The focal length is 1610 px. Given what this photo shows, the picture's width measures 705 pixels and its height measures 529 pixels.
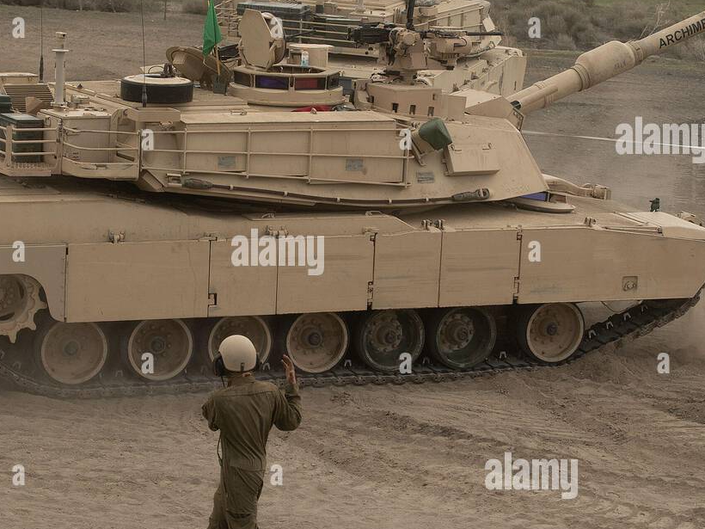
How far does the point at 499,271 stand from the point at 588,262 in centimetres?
100

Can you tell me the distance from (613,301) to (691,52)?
22.0 m

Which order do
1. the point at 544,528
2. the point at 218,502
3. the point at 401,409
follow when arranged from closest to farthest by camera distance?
the point at 218,502
the point at 544,528
the point at 401,409

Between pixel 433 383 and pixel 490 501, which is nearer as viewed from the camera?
pixel 490 501

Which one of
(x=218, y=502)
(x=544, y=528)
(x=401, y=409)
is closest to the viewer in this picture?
(x=218, y=502)

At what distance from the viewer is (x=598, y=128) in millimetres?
28701

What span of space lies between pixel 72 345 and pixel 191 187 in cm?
186

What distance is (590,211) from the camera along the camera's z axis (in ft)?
56.5

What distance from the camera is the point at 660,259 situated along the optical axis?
16495 mm

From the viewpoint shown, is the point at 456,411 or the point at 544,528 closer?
the point at 544,528

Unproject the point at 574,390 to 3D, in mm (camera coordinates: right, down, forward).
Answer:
(2189, 1238, 15951)

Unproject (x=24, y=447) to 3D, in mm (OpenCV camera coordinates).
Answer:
(-2706, 1511, 13145)

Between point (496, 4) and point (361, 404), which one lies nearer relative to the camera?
point (361, 404)

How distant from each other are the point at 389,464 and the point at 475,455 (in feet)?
2.72

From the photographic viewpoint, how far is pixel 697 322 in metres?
18.0

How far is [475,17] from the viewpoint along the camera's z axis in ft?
80.6

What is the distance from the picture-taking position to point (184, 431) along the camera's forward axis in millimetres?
13947

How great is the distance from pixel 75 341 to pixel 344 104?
372 cm

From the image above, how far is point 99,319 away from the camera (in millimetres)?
14294

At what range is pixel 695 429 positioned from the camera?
49.2ft

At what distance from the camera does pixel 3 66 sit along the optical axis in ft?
93.3

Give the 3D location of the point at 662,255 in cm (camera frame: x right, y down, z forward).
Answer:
(314, -9, 1650)

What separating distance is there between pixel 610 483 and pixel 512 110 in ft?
18.0
